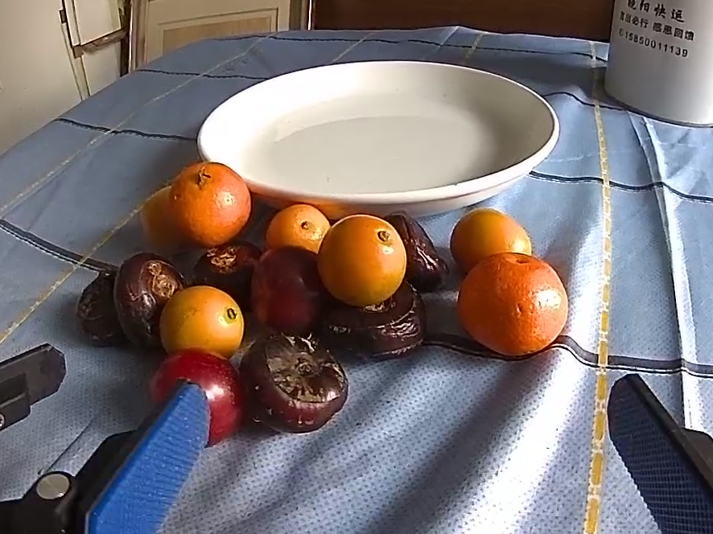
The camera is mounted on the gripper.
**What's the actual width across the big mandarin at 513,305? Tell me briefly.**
4.7 centimetres

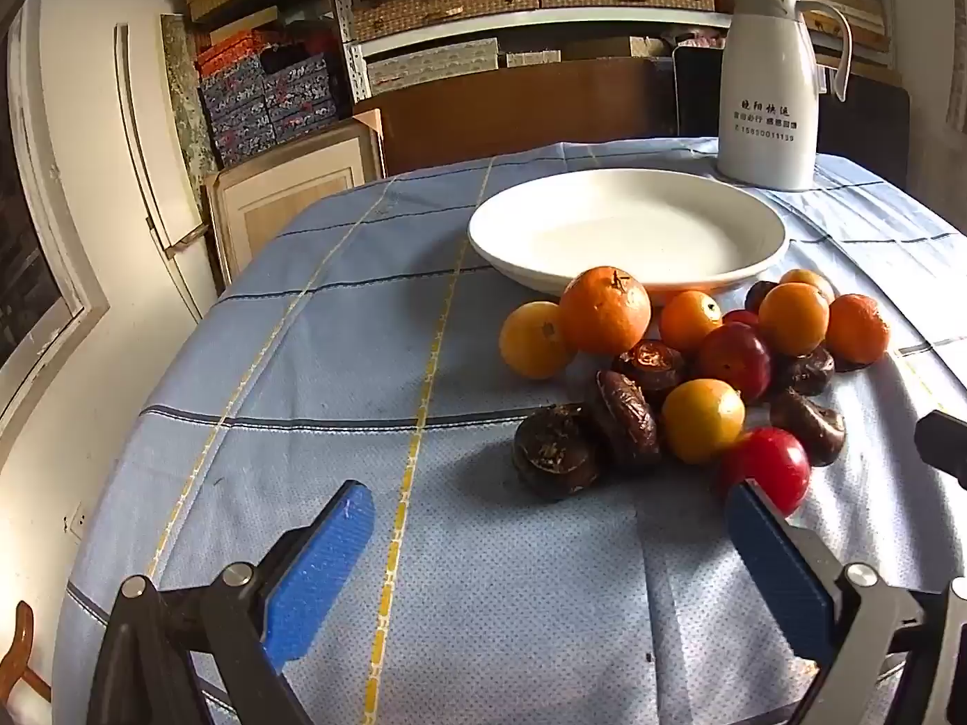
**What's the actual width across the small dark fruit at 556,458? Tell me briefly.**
3.4 centimetres

